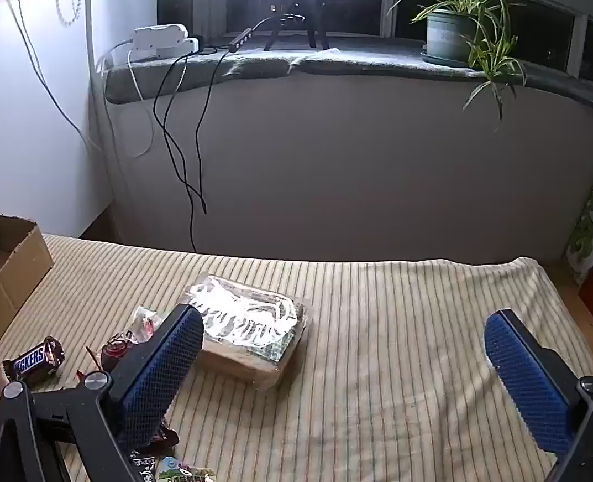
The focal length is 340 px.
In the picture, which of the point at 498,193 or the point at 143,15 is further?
the point at 143,15

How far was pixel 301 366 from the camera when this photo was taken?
28.4 cm

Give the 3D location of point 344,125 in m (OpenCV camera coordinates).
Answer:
(0.085, -0.212, 0.597)

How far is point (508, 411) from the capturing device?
8.70 inches

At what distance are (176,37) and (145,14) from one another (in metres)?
0.27

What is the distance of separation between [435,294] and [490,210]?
17.21 inches

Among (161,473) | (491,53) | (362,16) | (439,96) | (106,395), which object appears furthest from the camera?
(362,16)

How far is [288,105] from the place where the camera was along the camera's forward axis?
0.59 meters

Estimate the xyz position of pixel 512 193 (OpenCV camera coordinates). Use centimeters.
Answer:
(46.6, -9.6, 62.7)

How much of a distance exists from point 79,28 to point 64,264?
19.98 inches

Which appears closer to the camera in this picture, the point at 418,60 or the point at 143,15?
the point at 418,60

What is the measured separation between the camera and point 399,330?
12.09 inches

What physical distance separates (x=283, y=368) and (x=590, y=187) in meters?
0.81

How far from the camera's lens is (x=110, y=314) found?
32.6 cm

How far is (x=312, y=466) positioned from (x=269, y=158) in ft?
1.81

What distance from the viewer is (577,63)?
95.9 centimetres

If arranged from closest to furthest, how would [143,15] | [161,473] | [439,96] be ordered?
[161,473]
[439,96]
[143,15]

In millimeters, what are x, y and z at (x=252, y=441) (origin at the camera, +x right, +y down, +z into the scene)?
(-38, 154, 229)

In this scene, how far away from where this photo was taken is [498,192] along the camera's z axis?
0.63 m

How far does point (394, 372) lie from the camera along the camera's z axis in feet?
0.89

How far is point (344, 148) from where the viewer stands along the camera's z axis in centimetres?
62.2

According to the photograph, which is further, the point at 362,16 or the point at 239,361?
the point at 362,16

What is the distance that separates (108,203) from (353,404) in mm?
758
